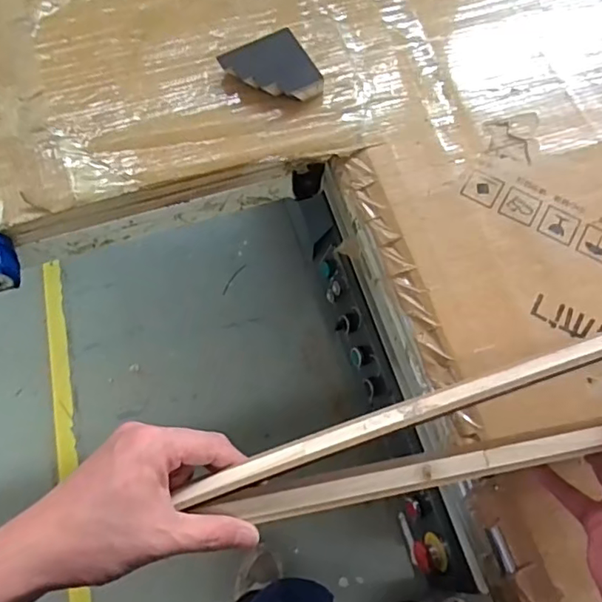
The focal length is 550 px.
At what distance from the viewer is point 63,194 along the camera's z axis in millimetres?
572

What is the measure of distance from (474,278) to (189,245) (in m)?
1.093

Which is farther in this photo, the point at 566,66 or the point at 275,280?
the point at 275,280

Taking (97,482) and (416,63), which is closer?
(97,482)

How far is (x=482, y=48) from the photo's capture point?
64.0 cm

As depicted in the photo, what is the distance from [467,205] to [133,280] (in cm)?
111.7

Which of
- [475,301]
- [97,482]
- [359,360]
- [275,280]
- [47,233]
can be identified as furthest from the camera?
[275,280]

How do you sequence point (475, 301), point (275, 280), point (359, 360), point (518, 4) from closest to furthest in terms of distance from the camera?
1. point (475, 301)
2. point (518, 4)
3. point (359, 360)
4. point (275, 280)

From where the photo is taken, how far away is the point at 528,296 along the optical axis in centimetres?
53.4

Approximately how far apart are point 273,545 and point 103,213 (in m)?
0.931

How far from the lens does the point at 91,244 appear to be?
25.43 inches

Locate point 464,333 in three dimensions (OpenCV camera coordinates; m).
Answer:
(0.156, 0.031, 0.527)

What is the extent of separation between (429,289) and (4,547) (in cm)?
40.0

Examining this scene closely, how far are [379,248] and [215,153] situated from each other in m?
0.200

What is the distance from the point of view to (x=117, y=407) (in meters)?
1.413

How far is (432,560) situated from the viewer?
0.737 metres

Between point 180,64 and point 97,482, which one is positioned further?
point 180,64

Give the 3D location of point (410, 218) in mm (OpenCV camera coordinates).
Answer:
(112, -84, 565)

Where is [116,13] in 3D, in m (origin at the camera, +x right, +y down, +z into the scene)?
(-0.218, -0.340, 0.653)

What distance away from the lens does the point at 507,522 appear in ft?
1.535

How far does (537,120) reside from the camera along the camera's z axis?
606mm

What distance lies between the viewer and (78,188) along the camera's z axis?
57.5cm

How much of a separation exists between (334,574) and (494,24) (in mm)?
1138
